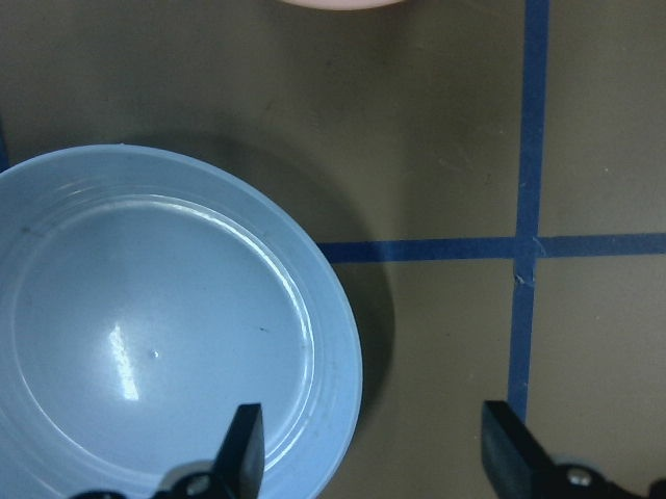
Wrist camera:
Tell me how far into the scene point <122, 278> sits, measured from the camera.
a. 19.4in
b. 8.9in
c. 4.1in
b
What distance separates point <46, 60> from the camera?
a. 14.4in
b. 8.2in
b
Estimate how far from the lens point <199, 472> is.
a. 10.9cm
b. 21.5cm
a
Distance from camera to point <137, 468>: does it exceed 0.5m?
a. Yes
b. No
b
